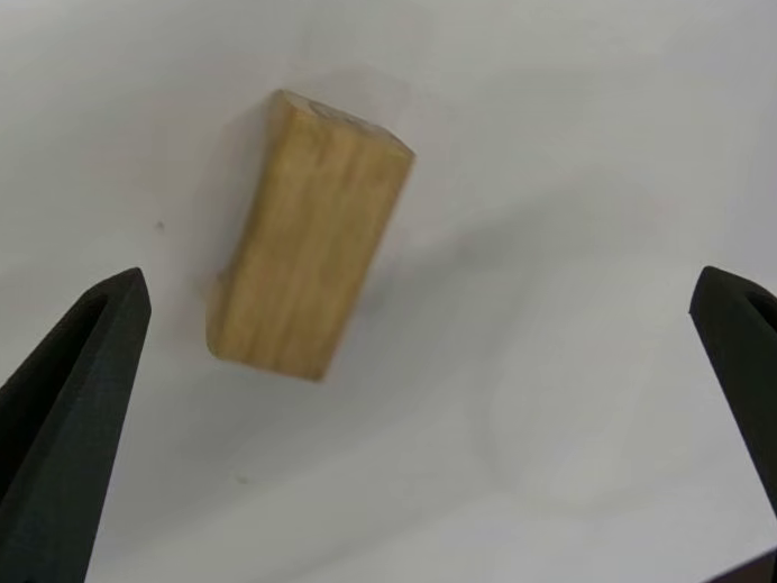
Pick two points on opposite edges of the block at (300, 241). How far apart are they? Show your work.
True span ≈ 2.9 cm
Edge pixels: (246, 222), (370, 266)
Apparent span = sqrt((370 - 246)^2 + (266 - 222)^2) = 132 px
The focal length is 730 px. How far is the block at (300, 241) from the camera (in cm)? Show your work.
Distance from the camera = focal length * true span / apparent span = 730 * 2.9 / 132 = 16.0 cm
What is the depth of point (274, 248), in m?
0.16
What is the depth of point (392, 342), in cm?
21.2
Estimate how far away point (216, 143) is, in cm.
17.6
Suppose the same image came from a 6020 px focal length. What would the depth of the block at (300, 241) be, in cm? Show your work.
Distance from the camera = focal length * true span / apparent span = 6020 * 2.9 / 132 = 132.3 cm
